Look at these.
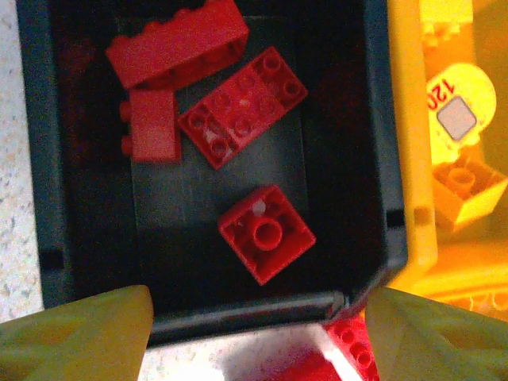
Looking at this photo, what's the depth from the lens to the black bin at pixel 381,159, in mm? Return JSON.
{"answer_mm": 107}

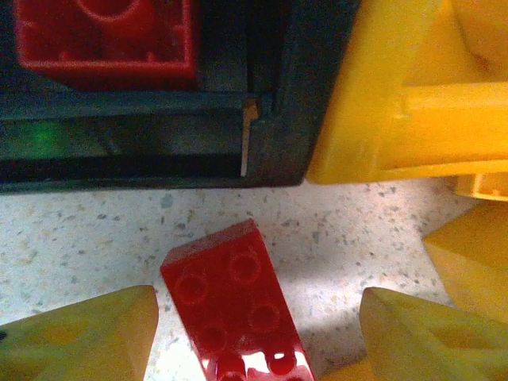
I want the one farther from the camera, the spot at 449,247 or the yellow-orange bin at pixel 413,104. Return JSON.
{"answer": "spot at 449,247"}

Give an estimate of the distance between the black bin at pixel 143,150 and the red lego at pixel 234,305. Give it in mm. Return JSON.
{"answer_mm": 50}

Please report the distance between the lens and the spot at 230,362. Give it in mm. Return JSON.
{"answer_mm": 89}

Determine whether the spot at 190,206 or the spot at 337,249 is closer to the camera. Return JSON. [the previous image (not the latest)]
{"answer": "spot at 337,249"}

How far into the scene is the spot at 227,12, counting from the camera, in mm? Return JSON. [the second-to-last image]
{"answer_mm": 143}

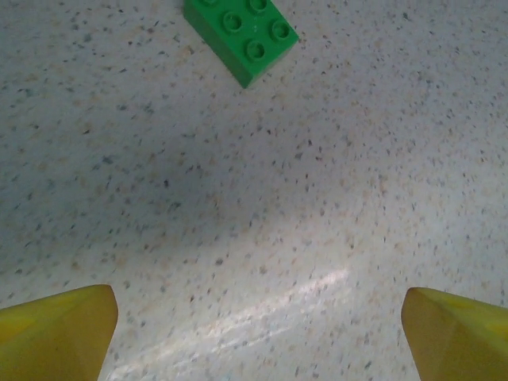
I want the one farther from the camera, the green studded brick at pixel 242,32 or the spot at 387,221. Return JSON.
{"answer": "spot at 387,221"}

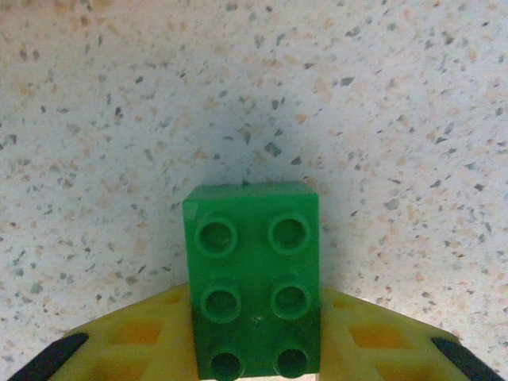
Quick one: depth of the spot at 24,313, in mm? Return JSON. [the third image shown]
{"answer_mm": 72}

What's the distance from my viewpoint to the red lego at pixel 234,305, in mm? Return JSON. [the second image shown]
{"answer_mm": 88}

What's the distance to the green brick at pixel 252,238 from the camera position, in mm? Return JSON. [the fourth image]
{"answer_mm": 73}

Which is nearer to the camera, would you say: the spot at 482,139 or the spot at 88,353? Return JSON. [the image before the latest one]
{"answer": "spot at 88,353"}

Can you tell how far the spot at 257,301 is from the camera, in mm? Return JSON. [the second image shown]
{"answer_mm": 88}

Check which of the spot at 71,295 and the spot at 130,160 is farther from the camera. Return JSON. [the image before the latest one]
{"answer": "spot at 130,160"}

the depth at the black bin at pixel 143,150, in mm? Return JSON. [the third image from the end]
{"answer_mm": 68}

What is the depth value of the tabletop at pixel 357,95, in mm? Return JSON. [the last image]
{"answer_mm": 88}

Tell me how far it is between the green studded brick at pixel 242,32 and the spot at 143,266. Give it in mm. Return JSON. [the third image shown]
{"answer_mm": 122}

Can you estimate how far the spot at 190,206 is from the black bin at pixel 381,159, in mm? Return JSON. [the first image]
{"answer_mm": 104}

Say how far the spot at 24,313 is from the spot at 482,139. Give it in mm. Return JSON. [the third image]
{"answer_mm": 249}

